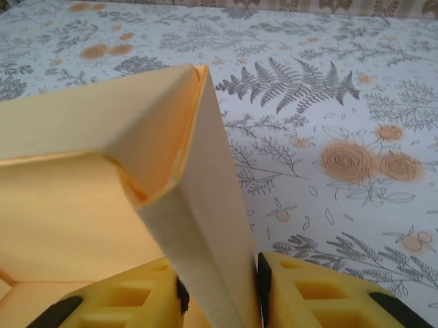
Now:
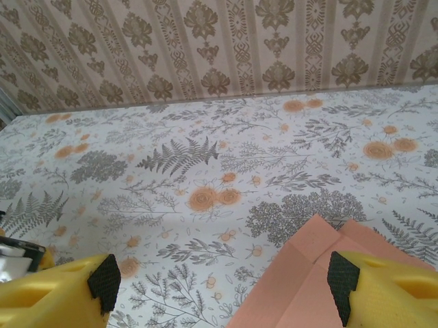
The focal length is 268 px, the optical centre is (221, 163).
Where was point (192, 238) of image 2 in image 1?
[340, 231]
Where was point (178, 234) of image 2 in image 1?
[310, 218]
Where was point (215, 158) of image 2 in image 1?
[356, 97]
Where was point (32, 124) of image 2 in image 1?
[48, 10]
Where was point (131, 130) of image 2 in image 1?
[200, 37]
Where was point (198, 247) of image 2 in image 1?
[356, 252]
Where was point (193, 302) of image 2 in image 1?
out of view
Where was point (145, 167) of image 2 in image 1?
[229, 92]
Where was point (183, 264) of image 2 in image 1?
hidden
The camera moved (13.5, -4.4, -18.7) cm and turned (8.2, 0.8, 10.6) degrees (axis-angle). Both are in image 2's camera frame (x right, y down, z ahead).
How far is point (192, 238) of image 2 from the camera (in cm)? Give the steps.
Match in image 1: (340, 231)
Lens distortion: small
Corrected for the turn = (340, 231) rotated by (-8.2, -0.8, -10.6) degrees = (355, 249)
Disparity in x = 355 − 192 = 163 px
Pixels from centre = 355 − 221 = 134 px
Depth = (focal length × move right − pixels from centre × move ahead) / disparity = (268 × 13.5 − 134 × (-18.7)) / 163 = (3618 − (-2505.8)) / 163 = 6123.8 / 163 = 37.6 cm
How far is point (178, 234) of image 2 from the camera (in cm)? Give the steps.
Match in image 1: (310, 218)
Lens distortion: small
Corrected for the turn = (310, 218) rotated by (-8.2, -0.8, -10.6) degrees = (321, 241)
Disparity in x = 321 − 178 = 143 px
Pixels from centre = 321 − 221 = 100 px
Depth = (focal length × move right − pixels from centre × move ahead) / disparity = (268 × 13.5 − 100 × (-18.7)) / 143 = (3618 − (-1870)) / 143 = 5488 / 143 = 38.4 cm
